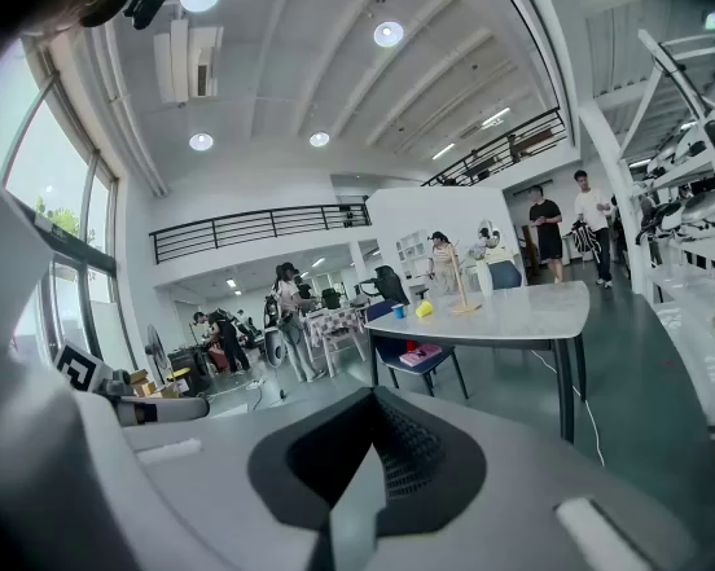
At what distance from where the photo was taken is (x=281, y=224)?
499.1 cm

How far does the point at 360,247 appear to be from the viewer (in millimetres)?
6195

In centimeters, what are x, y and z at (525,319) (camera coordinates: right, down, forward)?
(55.3, 10.9, 50.9)

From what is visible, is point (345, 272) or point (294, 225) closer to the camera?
point (294, 225)

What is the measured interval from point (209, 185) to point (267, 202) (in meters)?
1.69

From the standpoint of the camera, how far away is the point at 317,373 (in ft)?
7.94

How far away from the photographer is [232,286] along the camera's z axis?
5.55 meters

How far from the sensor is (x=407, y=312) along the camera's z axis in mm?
1241

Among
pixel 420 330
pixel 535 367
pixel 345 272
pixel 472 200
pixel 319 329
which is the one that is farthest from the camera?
pixel 345 272

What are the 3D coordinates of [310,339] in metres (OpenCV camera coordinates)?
(-0.607, 0.687, 2.421)

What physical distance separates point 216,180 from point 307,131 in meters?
2.97

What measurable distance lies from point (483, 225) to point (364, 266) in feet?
11.32

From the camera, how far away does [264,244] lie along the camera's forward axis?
4771 millimetres

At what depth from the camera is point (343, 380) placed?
7.007 feet

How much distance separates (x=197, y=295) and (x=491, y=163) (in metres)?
9.00

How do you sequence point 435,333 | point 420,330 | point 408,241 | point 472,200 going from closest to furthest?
point 435,333 → point 420,330 → point 472,200 → point 408,241

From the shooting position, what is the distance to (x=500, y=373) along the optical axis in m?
1.25

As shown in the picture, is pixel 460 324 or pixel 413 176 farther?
pixel 413 176

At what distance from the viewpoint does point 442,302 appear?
47.91 inches

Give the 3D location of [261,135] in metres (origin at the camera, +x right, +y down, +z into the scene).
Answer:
(-2.890, -4.372, 4.705)

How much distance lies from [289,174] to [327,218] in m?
1.70

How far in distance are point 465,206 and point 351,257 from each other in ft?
11.49

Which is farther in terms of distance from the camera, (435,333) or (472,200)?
(472,200)
